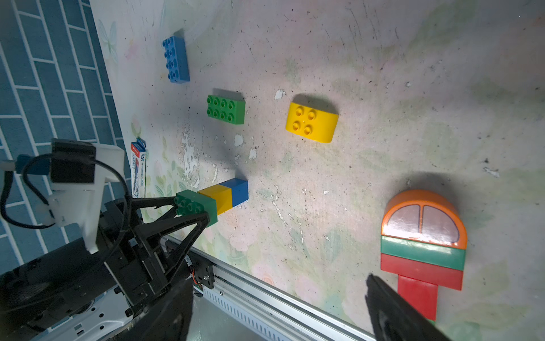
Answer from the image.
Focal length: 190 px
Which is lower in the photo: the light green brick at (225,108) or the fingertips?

The fingertips are lower in the photo.

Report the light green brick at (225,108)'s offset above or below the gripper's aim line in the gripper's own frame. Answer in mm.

Shift 43 millimetres up.

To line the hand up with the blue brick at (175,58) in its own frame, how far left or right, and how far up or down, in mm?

It's 179 millimetres to the left and 110 millimetres up.

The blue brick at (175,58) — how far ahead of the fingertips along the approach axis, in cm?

33 centimetres along the approach axis.

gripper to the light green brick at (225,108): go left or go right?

Left, as far as I can tell.

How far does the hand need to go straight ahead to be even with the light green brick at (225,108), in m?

It's 0.24 metres.

